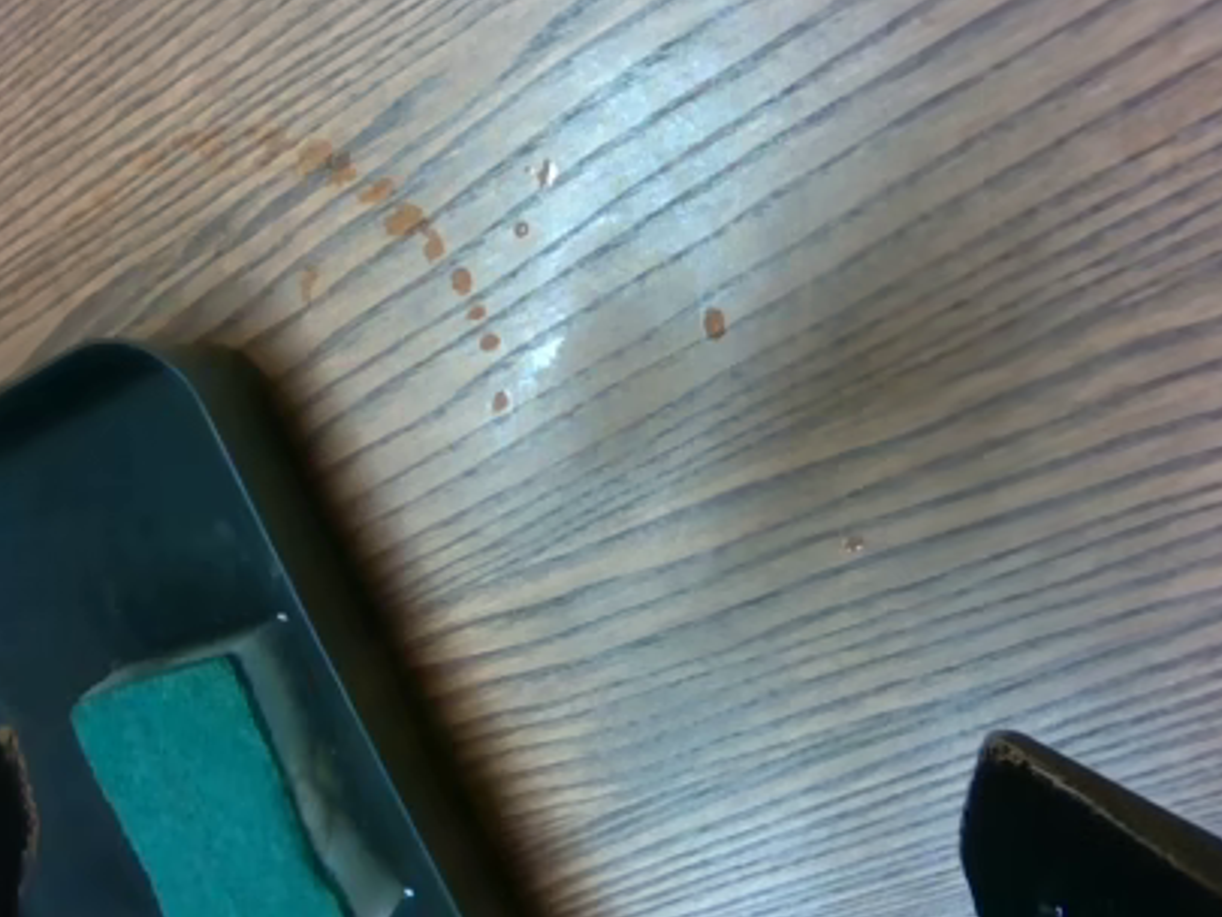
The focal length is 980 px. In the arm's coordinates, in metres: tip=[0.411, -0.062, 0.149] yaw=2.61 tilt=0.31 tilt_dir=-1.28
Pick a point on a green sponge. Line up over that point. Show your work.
Green sponge: pixel (170, 731)
Going straight down, the gripper lands at: (641, 433)
Error right in the image ≈ -0.119 m
Error up in the image ≈ -0.082 m
Image right, in the arm's axes = (cos(yaw), sin(yaw)) = (cos(2.61), sin(2.61)) = (-0.862, 0.507)
Image up, in the arm's axes = (-sin(yaw), cos(yaw)) = (-0.507, -0.862)
Move = error right × image right + error up × image up = -0.119 × (-0.862, 0.507) + (-0.082) × (-0.507, -0.862) = (0.144, 0.010) m
New position = tip + move = (0.411, -0.062) + (0.144, 0.010) = (0.555, -0.052) m
Length of the move = √(0.144² + 0.010²) = 0.144 m
Lined up before moving (within 0.02 m)? 0.144 ≥ 0.02, so no
